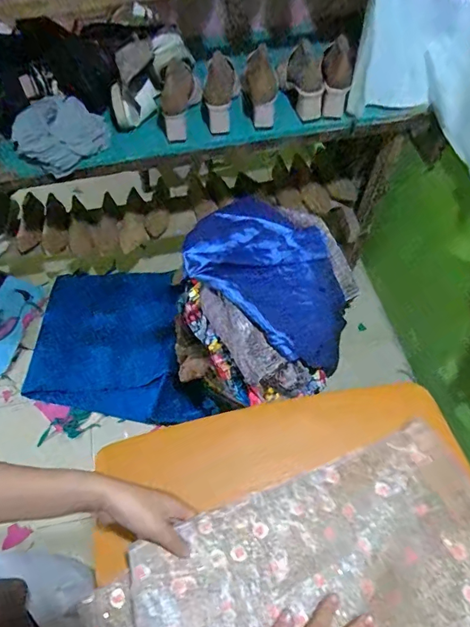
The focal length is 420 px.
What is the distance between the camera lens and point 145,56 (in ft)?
3.349

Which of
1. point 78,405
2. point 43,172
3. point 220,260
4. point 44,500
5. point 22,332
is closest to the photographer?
point 44,500

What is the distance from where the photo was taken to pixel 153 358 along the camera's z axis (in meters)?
1.343

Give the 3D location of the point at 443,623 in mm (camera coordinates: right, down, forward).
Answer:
(195, 291, 369)

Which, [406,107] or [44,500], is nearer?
[44,500]

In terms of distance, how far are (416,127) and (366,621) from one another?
3.550 feet

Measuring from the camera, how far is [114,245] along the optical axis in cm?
151.4

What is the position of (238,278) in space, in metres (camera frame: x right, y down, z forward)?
(0.005, -0.059, 0.820)

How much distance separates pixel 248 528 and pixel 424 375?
3.044ft

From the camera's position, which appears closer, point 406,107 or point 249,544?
point 249,544

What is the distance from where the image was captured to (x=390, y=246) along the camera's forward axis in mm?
1401

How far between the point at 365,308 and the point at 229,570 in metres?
1.169

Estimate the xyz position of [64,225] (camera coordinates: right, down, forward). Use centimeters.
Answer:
(-54.4, -26.7, 137.4)

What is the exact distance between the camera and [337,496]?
1.559 feet

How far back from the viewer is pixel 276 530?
0.443 meters

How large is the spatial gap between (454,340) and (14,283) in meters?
1.436

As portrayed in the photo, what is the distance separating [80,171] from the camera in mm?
1019

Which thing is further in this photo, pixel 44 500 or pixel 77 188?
pixel 77 188

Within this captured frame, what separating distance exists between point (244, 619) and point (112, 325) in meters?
1.178

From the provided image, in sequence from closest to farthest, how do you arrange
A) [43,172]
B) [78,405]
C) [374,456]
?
[374,456], [43,172], [78,405]

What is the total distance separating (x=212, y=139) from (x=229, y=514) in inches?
33.68

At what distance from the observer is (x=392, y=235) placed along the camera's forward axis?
4.535 feet

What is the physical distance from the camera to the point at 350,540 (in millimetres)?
452
